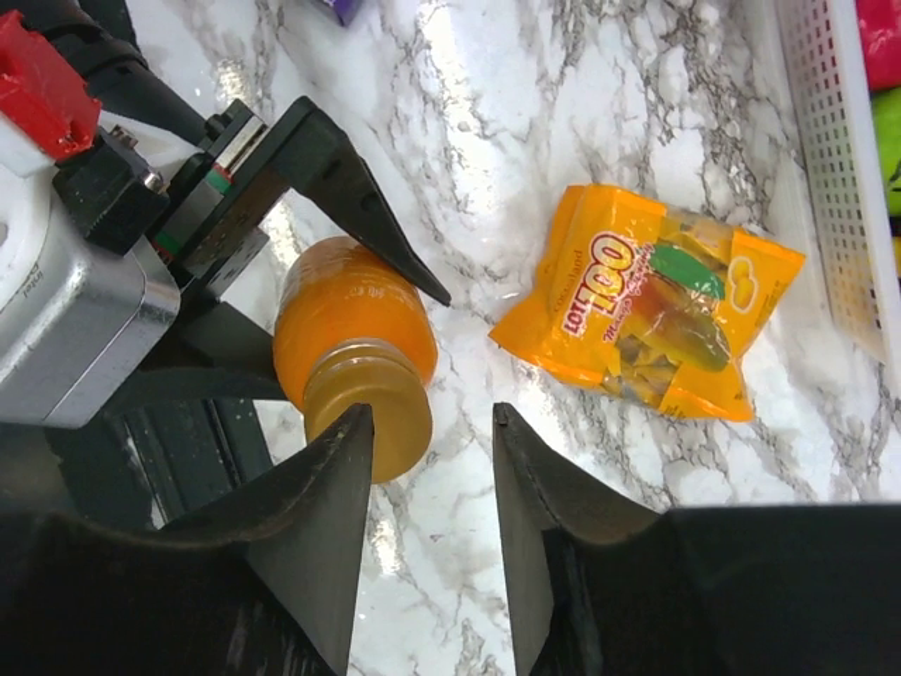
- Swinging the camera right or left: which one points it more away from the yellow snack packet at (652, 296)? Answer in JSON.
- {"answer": "left"}
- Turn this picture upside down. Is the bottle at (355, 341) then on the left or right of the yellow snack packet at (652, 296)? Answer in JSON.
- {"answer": "right"}
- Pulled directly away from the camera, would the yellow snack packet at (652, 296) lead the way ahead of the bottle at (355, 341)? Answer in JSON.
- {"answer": "yes"}
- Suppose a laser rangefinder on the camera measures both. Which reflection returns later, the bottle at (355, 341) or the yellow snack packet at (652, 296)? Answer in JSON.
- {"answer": "the yellow snack packet"}
